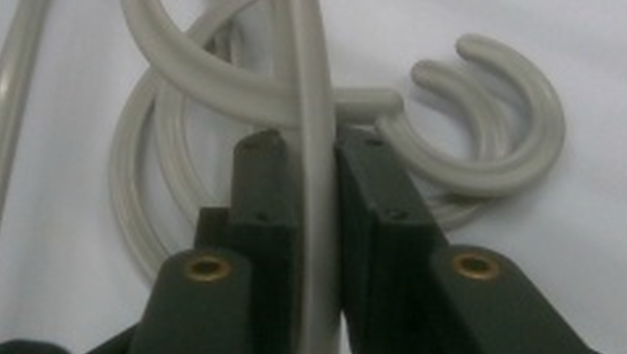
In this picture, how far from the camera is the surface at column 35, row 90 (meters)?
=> The surface at column 35, row 90 sits about 0.214 m away.
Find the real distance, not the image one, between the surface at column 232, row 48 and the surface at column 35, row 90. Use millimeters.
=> About 80 mm, straight-line.
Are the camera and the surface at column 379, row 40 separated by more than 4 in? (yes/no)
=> Yes.
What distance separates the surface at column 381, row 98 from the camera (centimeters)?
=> 18.7 cm from the camera.
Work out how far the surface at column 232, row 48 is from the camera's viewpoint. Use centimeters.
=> It's about 21.4 cm away.
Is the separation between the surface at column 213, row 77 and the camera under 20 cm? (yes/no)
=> Yes.
